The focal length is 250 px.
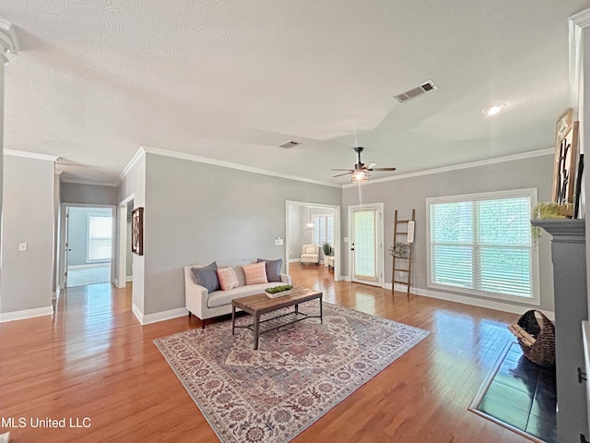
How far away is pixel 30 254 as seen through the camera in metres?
4.24

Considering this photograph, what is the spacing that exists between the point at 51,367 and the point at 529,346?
16.8 feet

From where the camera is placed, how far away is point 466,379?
2496mm

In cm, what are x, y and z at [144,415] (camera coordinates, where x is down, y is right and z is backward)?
(153, -119, -201)

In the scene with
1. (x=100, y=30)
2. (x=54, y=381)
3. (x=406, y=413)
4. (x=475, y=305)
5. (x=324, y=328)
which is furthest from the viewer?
(x=475, y=305)

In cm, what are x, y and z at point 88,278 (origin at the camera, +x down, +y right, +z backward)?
(171, -622, -768)

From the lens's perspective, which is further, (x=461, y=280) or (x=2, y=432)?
(x=461, y=280)

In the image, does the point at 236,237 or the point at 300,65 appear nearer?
the point at 300,65

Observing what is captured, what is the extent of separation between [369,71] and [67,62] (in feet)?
7.76

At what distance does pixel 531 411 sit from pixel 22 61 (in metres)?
4.88

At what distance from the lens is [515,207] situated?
4.46 m

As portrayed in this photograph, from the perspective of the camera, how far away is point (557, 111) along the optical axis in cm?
278

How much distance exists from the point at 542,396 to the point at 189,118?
175 inches

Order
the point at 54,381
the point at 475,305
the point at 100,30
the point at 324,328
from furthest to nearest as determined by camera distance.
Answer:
the point at 475,305, the point at 324,328, the point at 54,381, the point at 100,30

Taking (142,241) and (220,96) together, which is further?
(142,241)

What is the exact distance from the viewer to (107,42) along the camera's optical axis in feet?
5.78

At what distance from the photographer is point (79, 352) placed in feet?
9.98

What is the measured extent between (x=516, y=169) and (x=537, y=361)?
3237 mm

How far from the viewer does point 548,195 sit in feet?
13.6

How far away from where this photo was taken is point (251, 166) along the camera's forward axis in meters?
5.15

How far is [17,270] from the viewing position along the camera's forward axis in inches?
163

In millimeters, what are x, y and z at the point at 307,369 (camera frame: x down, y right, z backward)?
(1521, 128, -2617)

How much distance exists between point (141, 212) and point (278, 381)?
3.28 metres
